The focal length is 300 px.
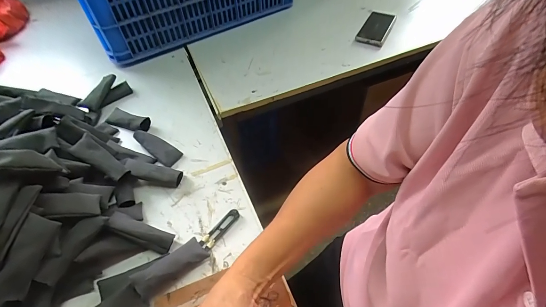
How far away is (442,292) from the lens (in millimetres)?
256

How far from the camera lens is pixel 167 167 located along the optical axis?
54.2 cm

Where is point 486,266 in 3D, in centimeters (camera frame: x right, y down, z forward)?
(15.4, 8.2, 21.3)

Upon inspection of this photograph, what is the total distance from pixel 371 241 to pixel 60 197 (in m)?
0.455

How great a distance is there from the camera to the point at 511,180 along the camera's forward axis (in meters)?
0.203

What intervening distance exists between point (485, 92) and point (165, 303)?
43.6 cm

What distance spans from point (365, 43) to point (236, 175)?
50.2cm

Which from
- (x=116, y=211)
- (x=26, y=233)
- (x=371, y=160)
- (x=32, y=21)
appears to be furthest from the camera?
(x=32, y=21)

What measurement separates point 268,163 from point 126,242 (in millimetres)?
666

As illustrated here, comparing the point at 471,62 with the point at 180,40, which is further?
the point at 180,40

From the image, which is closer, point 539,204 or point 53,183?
point 539,204

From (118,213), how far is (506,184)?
495 mm

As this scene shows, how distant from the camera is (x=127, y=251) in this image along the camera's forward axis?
1.475 feet

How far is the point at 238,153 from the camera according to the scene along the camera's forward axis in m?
1.010

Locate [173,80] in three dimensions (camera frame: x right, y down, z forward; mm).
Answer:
(-254, -187, 757)

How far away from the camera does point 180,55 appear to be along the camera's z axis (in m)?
0.795

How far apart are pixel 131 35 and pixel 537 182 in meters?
0.824

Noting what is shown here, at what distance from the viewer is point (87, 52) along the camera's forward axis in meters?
0.828

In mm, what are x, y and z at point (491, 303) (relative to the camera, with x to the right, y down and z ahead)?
(158, 109, 214)

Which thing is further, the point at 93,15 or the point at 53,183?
the point at 93,15

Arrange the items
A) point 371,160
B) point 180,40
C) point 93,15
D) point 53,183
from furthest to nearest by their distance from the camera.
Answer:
point 180,40, point 93,15, point 53,183, point 371,160

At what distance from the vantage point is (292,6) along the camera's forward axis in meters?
0.936

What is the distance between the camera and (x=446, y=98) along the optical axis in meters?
0.239
